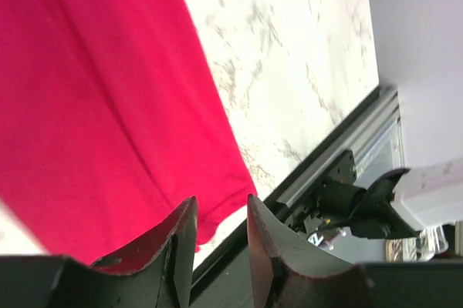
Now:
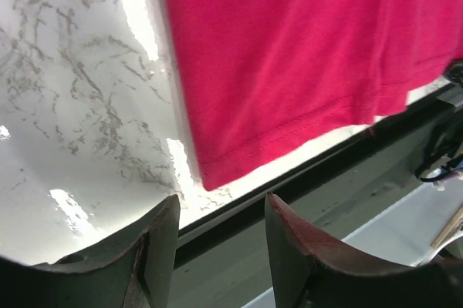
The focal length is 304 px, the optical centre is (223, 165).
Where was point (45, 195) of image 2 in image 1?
out of view
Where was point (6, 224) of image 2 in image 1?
out of view
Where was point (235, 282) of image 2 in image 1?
out of view
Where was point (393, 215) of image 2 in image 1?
hidden
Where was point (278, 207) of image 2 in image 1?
on the gripper
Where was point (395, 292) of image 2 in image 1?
on the gripper
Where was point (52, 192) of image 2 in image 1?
out of view
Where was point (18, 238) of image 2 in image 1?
out of view
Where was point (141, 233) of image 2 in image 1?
on the gripper
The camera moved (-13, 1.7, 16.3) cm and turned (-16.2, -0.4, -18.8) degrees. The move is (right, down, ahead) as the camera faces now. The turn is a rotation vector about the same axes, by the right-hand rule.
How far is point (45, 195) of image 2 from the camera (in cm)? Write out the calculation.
In image 1: out of view, so can't triangulate
Estimated depth ≈ 11.9 cm
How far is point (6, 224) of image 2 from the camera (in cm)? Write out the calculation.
In image 1: out of view, so can't triangulate
Estimated depth ≈ 11.7 cm
